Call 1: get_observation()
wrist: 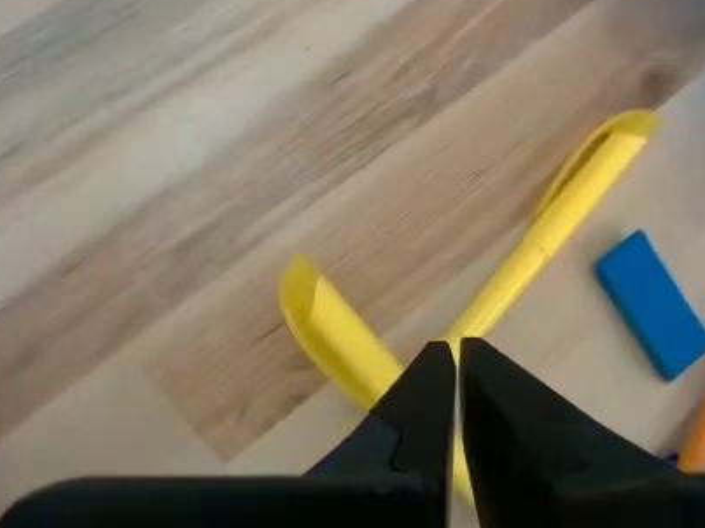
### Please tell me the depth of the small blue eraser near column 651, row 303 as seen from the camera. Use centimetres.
18.3

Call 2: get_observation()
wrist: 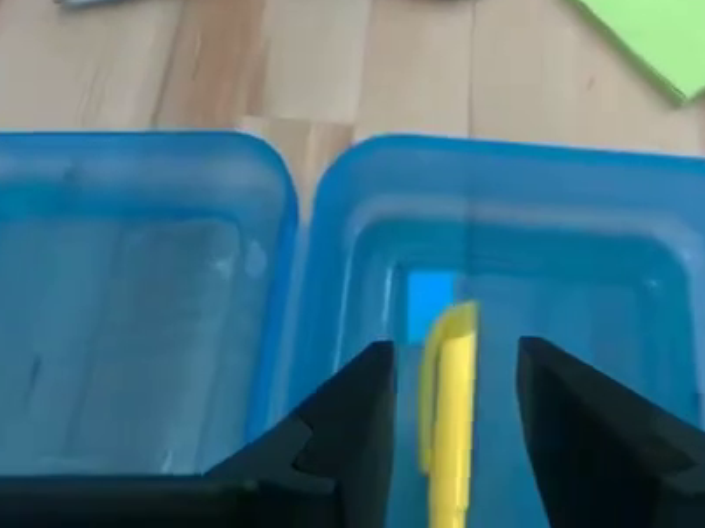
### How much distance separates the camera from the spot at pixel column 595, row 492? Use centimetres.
7.0

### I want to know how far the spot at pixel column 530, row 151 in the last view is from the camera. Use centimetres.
16.9

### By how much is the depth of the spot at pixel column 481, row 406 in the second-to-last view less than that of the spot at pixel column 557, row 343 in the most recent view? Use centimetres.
10.3

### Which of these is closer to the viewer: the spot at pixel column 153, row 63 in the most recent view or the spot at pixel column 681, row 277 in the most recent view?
spot at pixel column 681, row 277 in the most recent view

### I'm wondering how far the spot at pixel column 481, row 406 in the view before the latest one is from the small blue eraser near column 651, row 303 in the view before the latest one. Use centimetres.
12.9

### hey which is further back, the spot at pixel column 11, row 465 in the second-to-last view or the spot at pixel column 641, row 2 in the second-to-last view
spot at pixel column 641, row 2 in the second-to-last view

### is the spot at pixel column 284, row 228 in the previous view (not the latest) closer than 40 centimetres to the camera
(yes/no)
yes

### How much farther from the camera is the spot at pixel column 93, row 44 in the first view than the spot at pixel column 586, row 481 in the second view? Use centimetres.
9.6

